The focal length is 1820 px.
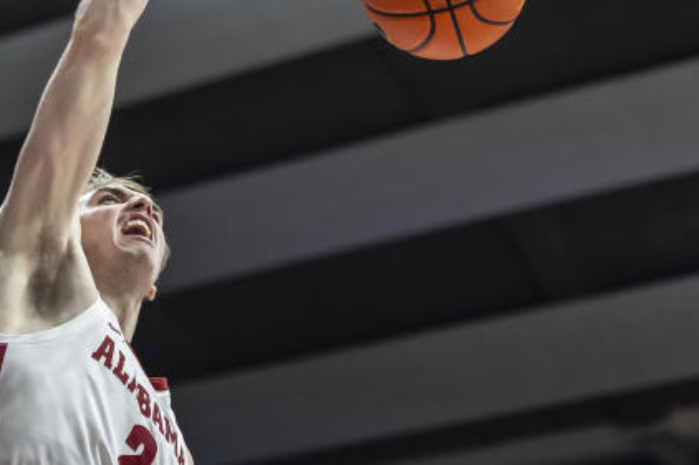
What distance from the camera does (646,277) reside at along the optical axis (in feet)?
33.4

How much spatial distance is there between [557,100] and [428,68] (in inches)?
28.5

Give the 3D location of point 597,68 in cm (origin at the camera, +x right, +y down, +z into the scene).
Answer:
(127, -84, 949)

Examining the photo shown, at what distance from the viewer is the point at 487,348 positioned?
1062cm

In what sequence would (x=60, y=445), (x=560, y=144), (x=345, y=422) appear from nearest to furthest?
(x=60, y=445) < (x=560, y=144) < (x=345, y=422)

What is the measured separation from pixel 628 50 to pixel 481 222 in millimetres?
1432

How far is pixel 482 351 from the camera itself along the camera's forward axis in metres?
10.6

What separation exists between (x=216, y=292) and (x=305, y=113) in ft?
5.28

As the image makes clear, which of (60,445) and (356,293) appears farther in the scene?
(356,293)

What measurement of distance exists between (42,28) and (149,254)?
7011mm

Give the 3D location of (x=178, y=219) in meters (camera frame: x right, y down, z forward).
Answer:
(-1.00, -0.08, 10.55)

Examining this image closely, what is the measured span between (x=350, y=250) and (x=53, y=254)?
7894 mm

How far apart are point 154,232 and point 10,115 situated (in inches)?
291

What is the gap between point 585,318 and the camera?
1028cm

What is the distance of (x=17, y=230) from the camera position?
2668mm

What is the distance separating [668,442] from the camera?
10.7 metres

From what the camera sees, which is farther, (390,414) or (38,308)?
(390,414)

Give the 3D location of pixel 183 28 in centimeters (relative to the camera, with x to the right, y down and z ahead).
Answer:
(-88, -108, 956)

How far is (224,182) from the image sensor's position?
1027cm

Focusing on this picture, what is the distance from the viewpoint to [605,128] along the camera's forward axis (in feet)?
31.0

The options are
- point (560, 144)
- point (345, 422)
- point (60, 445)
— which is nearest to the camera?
point (60, 445)

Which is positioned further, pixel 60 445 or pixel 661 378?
pixel 661 378

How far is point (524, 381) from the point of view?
10.7 meters
